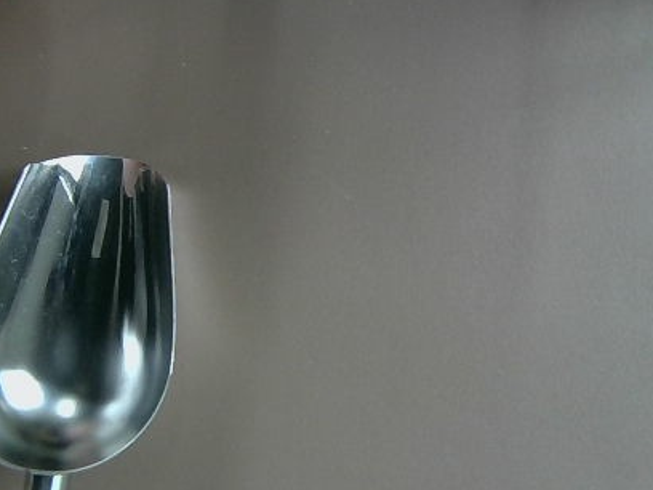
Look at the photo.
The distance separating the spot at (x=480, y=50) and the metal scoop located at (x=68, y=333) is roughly 25 centimetres.
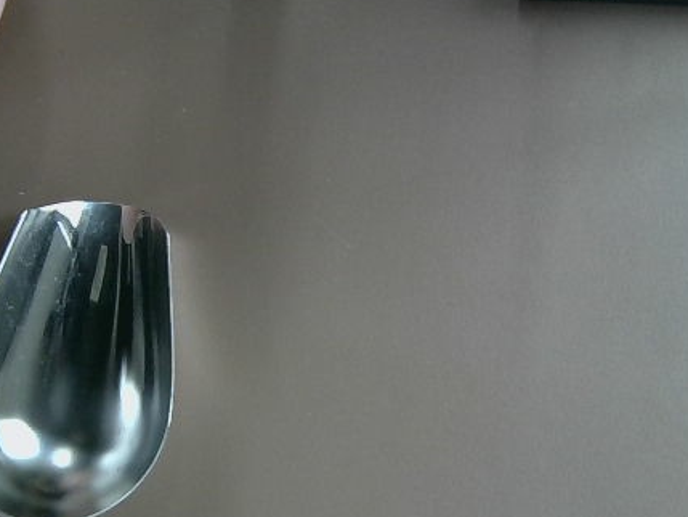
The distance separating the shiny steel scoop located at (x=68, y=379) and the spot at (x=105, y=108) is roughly 14 centimetres.
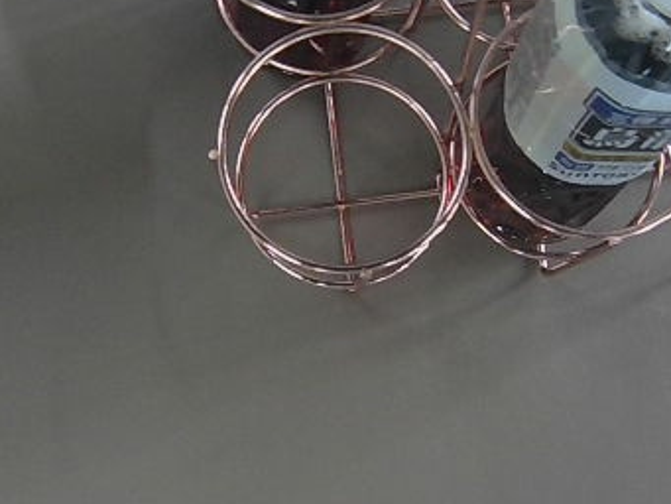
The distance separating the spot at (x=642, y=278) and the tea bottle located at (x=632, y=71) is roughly 20 centimetres.
